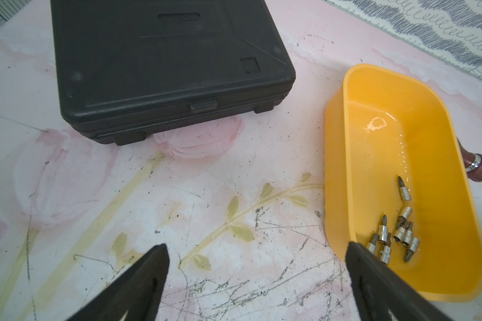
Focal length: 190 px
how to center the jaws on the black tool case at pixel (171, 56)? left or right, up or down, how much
9 cm to the left, then 8 cm up

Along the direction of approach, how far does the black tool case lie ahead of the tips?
15 cm

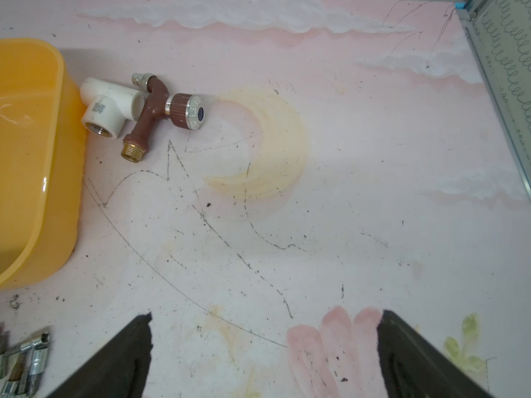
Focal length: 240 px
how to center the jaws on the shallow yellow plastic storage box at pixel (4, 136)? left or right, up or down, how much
31 cm to the left, then 1 cm up

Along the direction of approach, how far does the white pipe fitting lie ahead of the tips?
22 cm

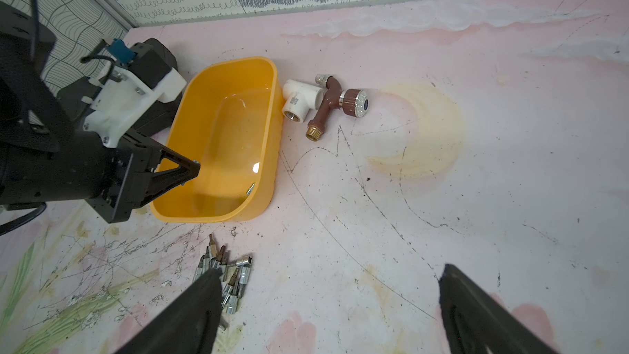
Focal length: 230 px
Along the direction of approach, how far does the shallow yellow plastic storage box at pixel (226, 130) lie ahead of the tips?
31 cm

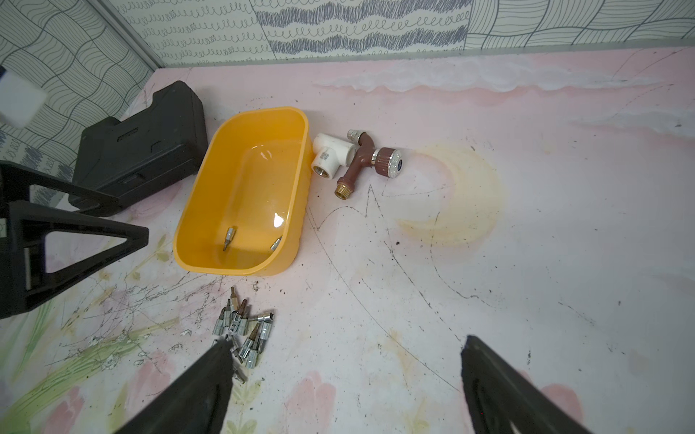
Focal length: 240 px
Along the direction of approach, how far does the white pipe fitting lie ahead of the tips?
30 cm

